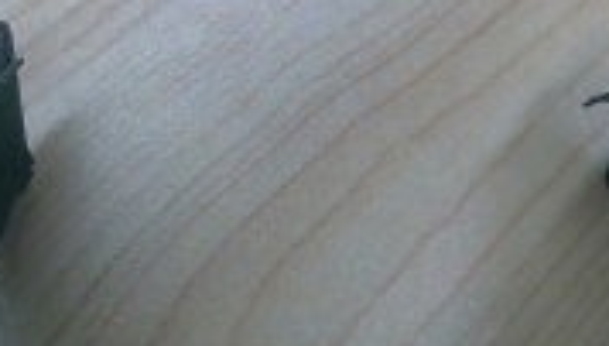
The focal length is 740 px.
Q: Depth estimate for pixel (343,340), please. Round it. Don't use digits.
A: ten centimetres
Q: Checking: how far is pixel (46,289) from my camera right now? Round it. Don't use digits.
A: ten centimetres
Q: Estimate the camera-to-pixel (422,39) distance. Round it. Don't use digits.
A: eleven centimetres
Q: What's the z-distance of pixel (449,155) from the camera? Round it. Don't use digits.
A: eleven centimetres
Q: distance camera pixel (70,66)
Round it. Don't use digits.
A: eleven centimetres
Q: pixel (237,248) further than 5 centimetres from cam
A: yes
